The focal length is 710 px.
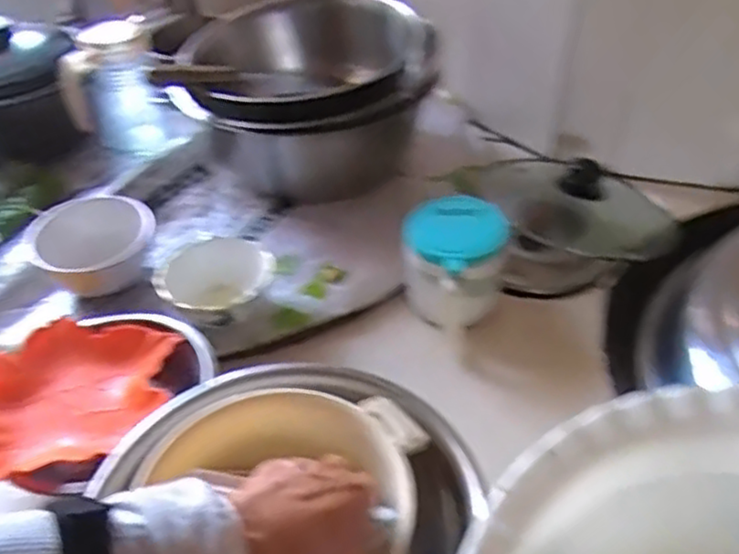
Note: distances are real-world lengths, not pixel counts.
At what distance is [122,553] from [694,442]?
354 millimetres

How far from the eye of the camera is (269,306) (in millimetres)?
705

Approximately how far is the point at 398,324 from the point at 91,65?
23.40 inches

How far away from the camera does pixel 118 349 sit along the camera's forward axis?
653 mm

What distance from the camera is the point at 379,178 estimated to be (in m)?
0.91

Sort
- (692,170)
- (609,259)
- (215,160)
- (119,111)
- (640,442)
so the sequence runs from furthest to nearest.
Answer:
(119,111), (215,160), (692,170), (609,259), (640,442)

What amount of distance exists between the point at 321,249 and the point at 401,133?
168 mm

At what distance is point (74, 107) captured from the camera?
3.407 ft

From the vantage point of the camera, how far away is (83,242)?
787 mm

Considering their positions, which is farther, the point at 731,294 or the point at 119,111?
the point at 119,111

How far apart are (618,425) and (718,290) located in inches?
12.11

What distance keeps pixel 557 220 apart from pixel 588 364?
0.673 ft

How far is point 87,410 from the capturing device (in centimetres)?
60.6

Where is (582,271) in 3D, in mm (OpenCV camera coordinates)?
(233, -5, 785)

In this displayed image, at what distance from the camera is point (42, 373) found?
0.63 meters

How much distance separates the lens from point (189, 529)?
12.98 inches

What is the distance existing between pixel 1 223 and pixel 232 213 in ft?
0.90

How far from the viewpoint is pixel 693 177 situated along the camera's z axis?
87.9cm

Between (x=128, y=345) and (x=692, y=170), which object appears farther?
(x=692, y=170)

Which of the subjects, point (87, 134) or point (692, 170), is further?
point (87, 134)

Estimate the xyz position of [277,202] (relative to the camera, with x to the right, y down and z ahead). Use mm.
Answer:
(-115, -93, 888)

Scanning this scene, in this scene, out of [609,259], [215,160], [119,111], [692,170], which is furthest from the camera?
[119,111]

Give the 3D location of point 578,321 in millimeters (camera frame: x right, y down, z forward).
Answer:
(204, 43, 698)
